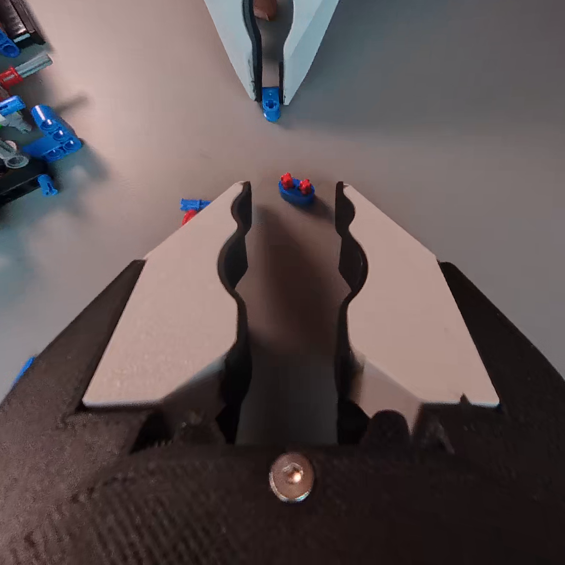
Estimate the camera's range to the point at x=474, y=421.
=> 6.4 centimetres
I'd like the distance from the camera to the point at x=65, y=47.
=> 17.0 centimetres
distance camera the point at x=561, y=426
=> 6.3 centimetres
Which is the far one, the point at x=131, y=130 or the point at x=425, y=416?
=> the point at x=131, y=130
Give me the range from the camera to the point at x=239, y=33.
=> 13.2 centimetres
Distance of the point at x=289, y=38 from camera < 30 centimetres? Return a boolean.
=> true
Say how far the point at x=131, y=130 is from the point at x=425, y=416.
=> 16.3 centimetres
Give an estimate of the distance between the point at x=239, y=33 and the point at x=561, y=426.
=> 15.2 centimetres
